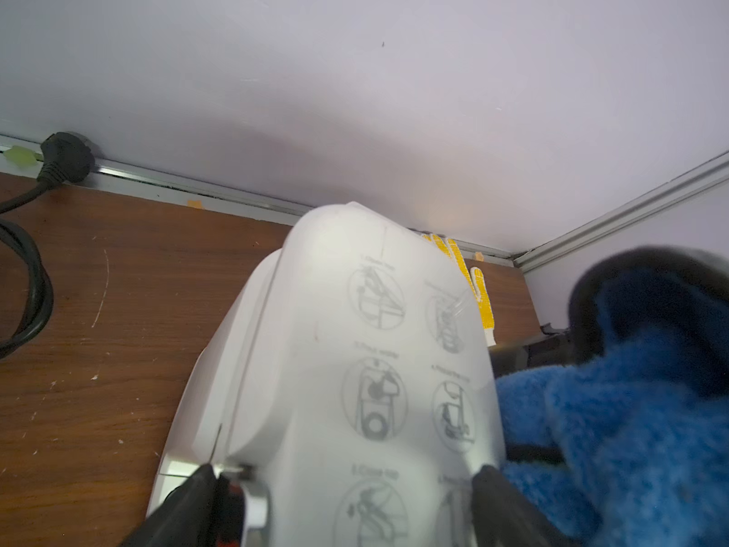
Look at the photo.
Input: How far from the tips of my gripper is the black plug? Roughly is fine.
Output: Approximately 36 centimetres.
